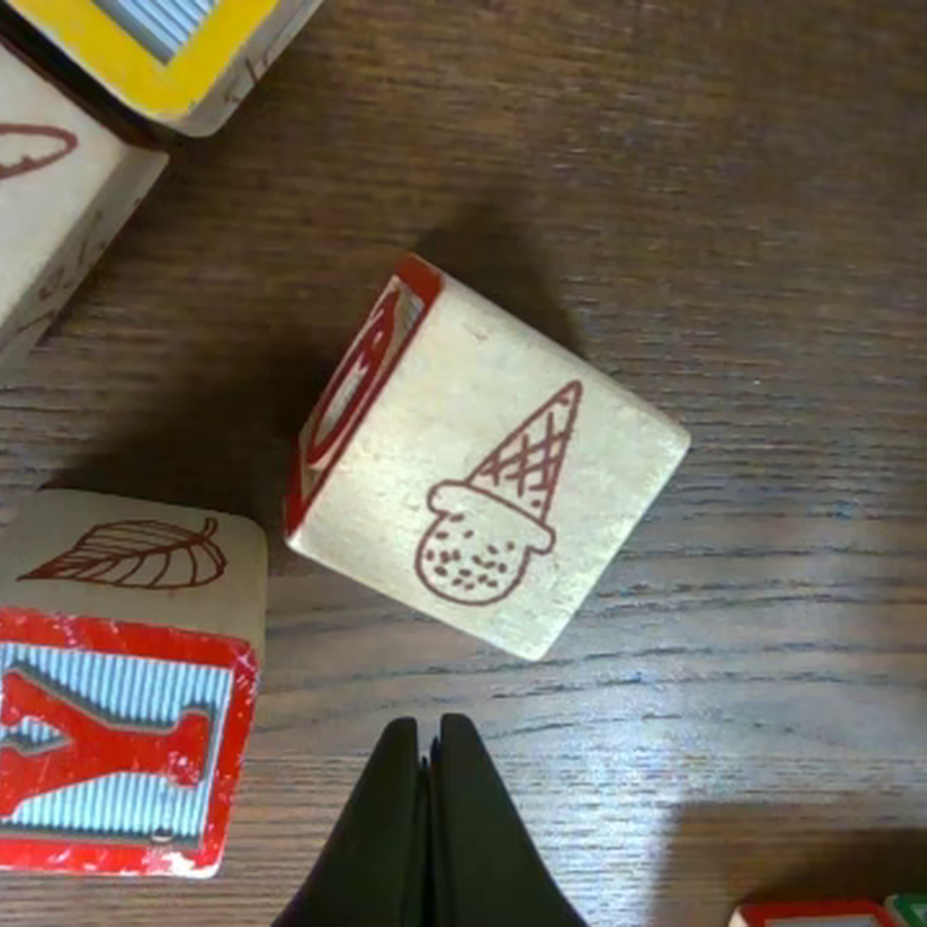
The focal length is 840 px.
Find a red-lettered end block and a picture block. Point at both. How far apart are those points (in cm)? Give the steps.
Red-lettered end block: at (93, 706), depth ≈ 8.1 cm
Picture block: at (482, 464), depth ≈ 8.1 cm
Offset across the image ≈ 4.5 cm
Depth offset = 8.1 - 8.1 = 0.0 cm
Straight-line distance = √(offset across the image² + depth offset²) = √(4.5² + 0.0²) = 4.5 cm
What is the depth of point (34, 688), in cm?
8.0
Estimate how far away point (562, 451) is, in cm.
8.2
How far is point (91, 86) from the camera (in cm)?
7.0
